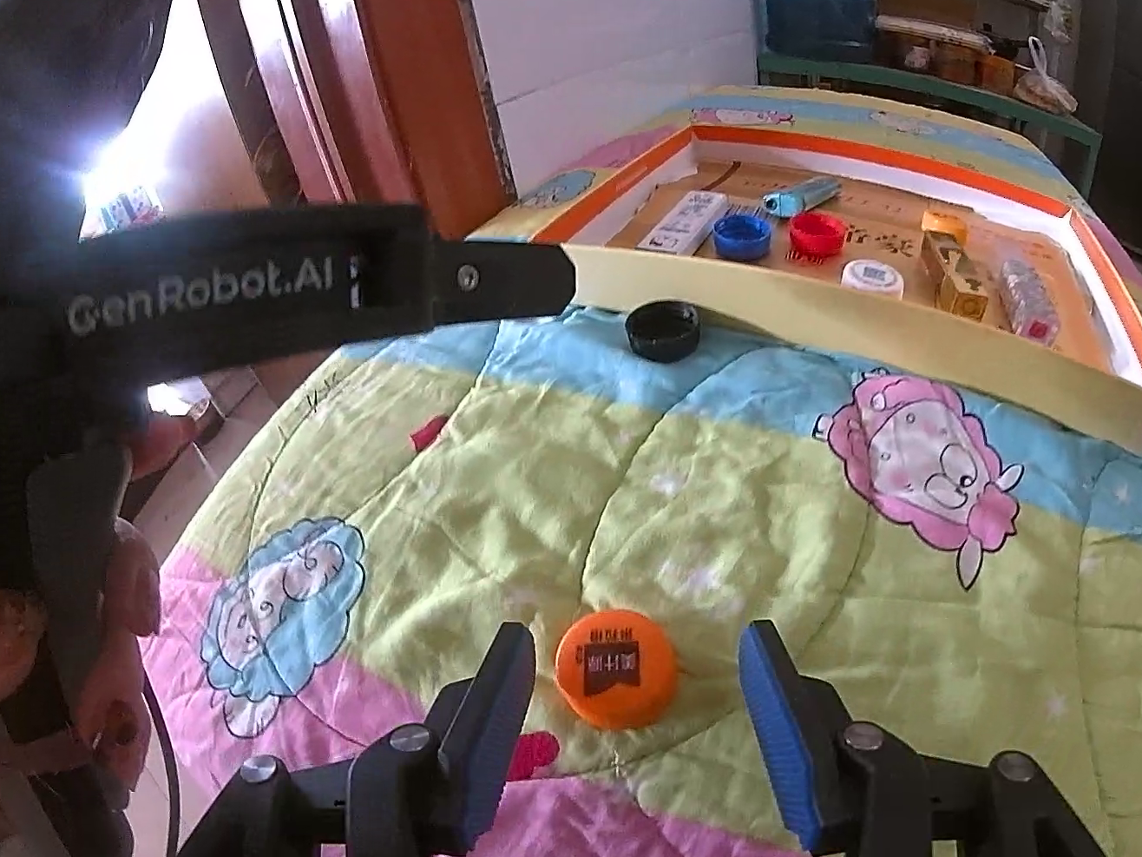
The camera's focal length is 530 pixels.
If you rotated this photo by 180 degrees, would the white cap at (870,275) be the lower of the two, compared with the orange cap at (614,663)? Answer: Yes.
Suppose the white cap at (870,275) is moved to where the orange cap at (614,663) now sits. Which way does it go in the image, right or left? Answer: Left.
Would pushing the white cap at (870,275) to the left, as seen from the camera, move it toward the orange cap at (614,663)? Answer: Yes.
